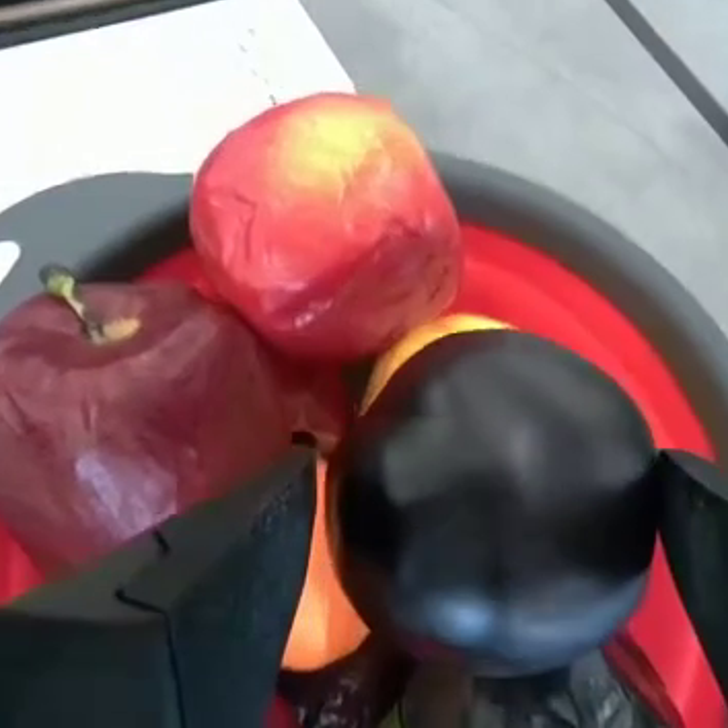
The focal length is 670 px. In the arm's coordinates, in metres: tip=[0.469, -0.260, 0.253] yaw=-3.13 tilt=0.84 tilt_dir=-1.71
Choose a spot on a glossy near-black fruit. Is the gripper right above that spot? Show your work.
Glossy near-black fruit: at (494, 508)
Where the gripper would land: (491, 476)
Offset right in the image ≈ -0.002 m
Offset up in the image ≈ -0.008 m
Image right, in the arm's axes = (cos(yaw), sin(yaw)) = (cos(-3.13), sin(-3.13)) = (-1.000, -0.012)
Image up, in the arm's axes = (-sin(yaw), cos(yaw)) = (0.012, -1.000)
Move = offset right × image right + offset up × image up = -0.002 × (-1.000, -0.012) + (-0.008) × (0.012, -1.000) = (0.002, 0.008) m
Goal = tip + move = (0.469, -0.260) + (0.002, 0.008) = (0.471, -0.252) m
Length of the move = √(0.002² + 0.008²) = 0.008 m
Lined up (within 0.02 m)? 0.008 < 0.02, so yes
